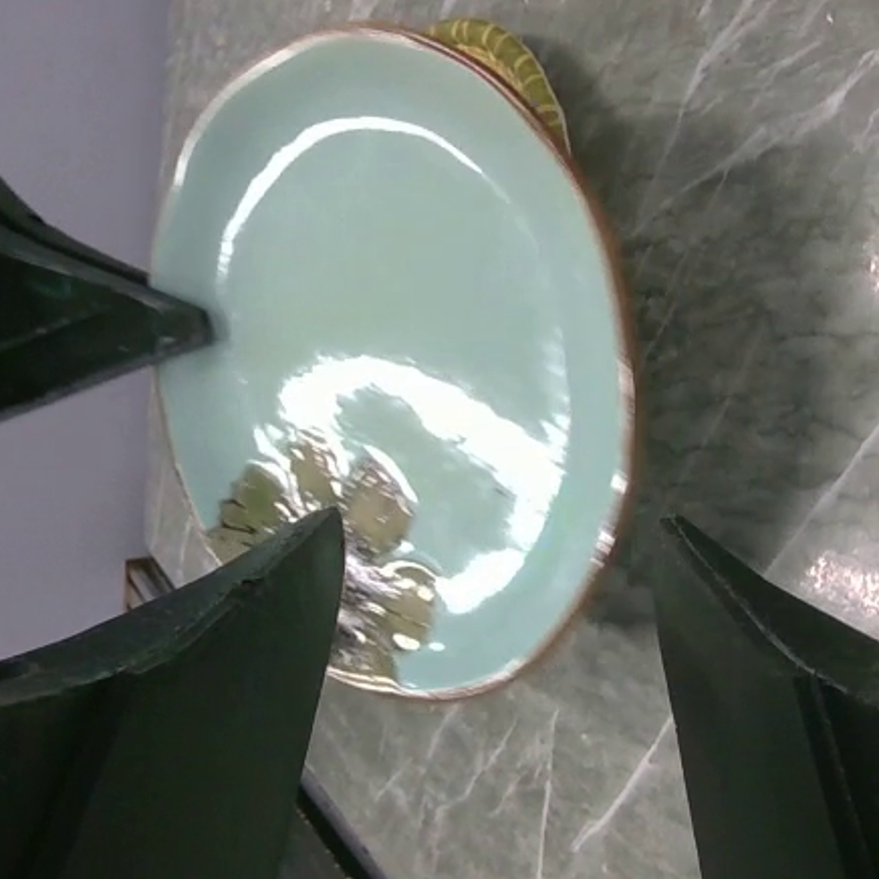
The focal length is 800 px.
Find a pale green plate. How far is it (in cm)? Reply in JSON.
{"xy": [388, 240], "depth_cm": 23.5}
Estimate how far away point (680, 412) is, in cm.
24.4
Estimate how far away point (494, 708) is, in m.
0.32
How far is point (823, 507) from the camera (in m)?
0.21
